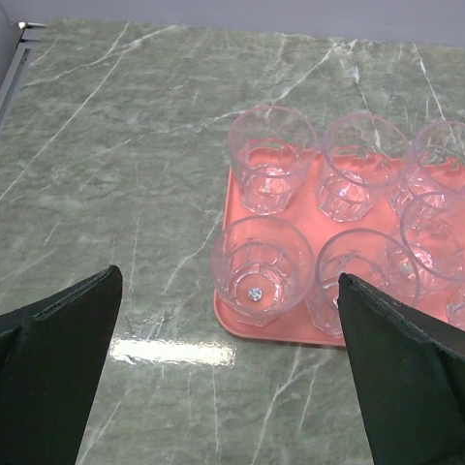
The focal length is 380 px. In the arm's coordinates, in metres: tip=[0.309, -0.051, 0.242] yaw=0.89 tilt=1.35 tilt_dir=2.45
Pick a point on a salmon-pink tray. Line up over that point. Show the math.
Salmon-pink tray: pixel (294, 326)
Where the gripper would land: (223, 364)
Error right in the image ≈ 0.068 m
Error up in the image ≈ 0.037 m
Image right, in the arm's axes = (cos(yaw), sin(yaw)) = (cos(0.89), sin(0.89)) = (0.629, 0.777)
Image up, in the arm's axes = (-sin(yaw), cos(yaw)) = (-0.777, 0.629)
Move = error right · image right + error up · image up = 0.068 · (0.629, 0.777) + 0.037 · (-0.777, 0.629) = (0.014, 0.076) m
Goal = tip + move = (0.309, -0.051) + (0.014, 0.076) = (0.323, 0.025) m
Length of the move = √(0.014² + 0.076²) = 0.077 m
Lined up before the move (within 0.02 m)? 0.077 ≥ 0.02, so no
